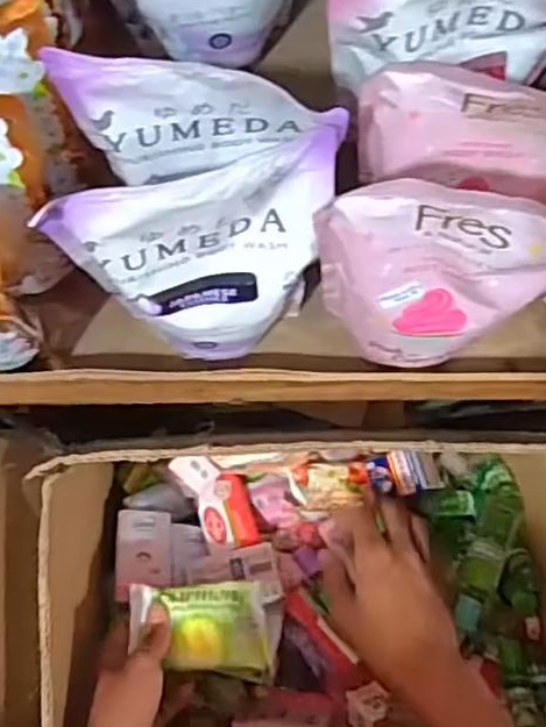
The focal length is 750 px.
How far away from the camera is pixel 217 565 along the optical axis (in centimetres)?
69.8

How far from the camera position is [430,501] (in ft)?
2.34

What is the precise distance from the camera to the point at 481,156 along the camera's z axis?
1.261 feet

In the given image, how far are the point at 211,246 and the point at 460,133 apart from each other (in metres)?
0.13

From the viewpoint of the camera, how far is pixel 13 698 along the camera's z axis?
0.51 meters

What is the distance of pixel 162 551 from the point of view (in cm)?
70.4

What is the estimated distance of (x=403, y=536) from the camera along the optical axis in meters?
0.61

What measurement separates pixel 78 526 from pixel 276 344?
28.8cm

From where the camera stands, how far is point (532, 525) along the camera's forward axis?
0.68 metres

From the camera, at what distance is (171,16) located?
0.44 metres

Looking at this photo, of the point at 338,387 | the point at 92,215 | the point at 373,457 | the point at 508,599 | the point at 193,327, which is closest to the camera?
the point at 92,215

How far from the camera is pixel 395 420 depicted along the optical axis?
63.4 cm

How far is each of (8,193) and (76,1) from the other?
0.18 meters

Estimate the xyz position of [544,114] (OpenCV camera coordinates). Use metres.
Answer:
(0.122, -0.113, 0.340)

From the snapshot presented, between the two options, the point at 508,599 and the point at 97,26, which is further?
the point at 508,599

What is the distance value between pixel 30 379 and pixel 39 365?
0.074 ft

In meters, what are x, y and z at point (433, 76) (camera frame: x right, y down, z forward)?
(0.070, -0.126, 0.324)

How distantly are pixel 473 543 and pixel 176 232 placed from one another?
461 mm

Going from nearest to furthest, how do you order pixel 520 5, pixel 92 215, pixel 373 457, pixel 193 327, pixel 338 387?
pixel 92 215
pixel 520 5
pixel 193 327
pixel 338 387
pixel 373 457

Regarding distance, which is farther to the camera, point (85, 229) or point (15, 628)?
point (15, 628)

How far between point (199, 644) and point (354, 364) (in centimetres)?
26.8

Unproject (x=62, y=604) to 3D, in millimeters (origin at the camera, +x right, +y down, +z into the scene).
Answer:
(-163, 185, 591)

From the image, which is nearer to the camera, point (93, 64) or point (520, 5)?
point (93, 64)
